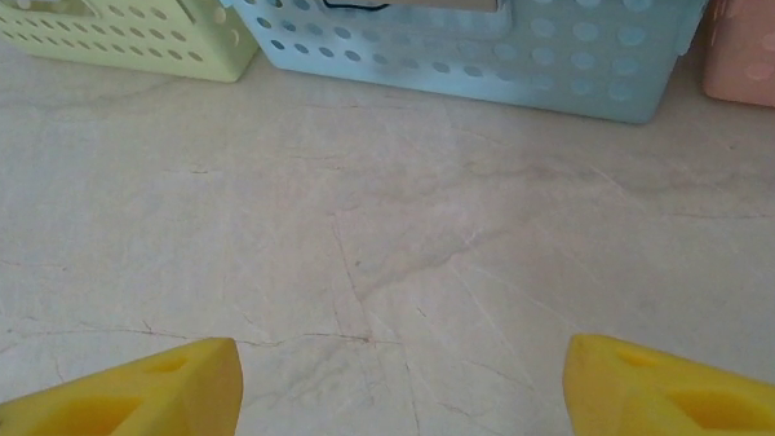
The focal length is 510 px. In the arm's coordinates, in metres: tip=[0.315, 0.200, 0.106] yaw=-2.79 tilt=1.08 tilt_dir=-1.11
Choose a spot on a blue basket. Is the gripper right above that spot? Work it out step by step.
Blue basket: pixel (584, 34)
Where the gripper would land: (461, 434)
Offset right in the image ~ 0.058 m
Offset up in the image ~ 0.113 m
Image right, in the arm's axes = (cos(yaw), sin(yaw)) = (cos(-2.79), sin(-2.79)) = (-0.939, -0.344)
Image up, in the arm's axes = (-sin(yaw), cos(yaw)) = (0.344, -0.939)
Move = offset right * image right + offset up * image up = 0.058 * (-0.939, -0.344) + 0.113 * (0.344, -0.939) = (-0.016, -0.126) m
Target = tip + move = (0.315, 0.200) + (-0.016, -0.126) = (0.299, 0.074) m
Length of the move = sqrt((-0.016)**2 + (-0.126)**2) = 0.127 m
Lined up (within 0.02 m)? 0.127 >= 0.02, so no
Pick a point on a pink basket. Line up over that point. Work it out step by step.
Pink basket: pixel (758, 65)
Where the gripper would land: (461, 434)
Offset right in the image ~ 0.120 m
Offset up in the image ~ 0.110 m
Image right, in the arm's axes = (cos(yaw), sin(yaw)) = (cos(-2.79), sin(-2.79)) = (-0.939, -0.344)
Image up, in the arm's axes = (-sin(yaw), cos(yaw)) = (0.344, -0.939)
Move = offset right * image right + offset up * image up = 0.120 * (-0.939, -0.344) + 0.110 * (0.344, -0.939) = (-0.075, -0.145) m
Target = tip + move = (0.315, 0.200) + (-0.075, -0.145) = (0.240, 0.055) m
Length of the move = sqrt((-0.075)**2 + (-0.145)**2) = 0.163 m
Lined up before the move (within 0.02 m)? 0.163 >= 0.02, so no
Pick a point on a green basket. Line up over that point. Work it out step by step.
Green basket: pixel (124, 13)
Where the gripper would land: (461, 434)
Offset right in the image ~ -0.143 m
Offset up in the image ~ 0.182 m
Image right, in the arm's axes = (cos(yaw), sin(yaw)) = (cos(-2.79), sin(-2.79)) = (-0.939, -0.344)
Image up, in the arm's axes = (-sin(yaw), cos(yaw)) = (0.344, -0.939)
Move = offset right * image right + offset up * image up = -0.143 * (-0.939, -0.344) + 0.182 * (0.344, -0.939) = (0.197, -0.122) m
Target = tip + move = (0.315, 0.200) + (0.197, -0.122) = (0.512, 0.078) m
Length of the move = sqrt(0.197**2 + (-0.122)**2) = 0.232 m
Lined up before the move (within 0.02 m)? 0.232 >= 0.02, so no
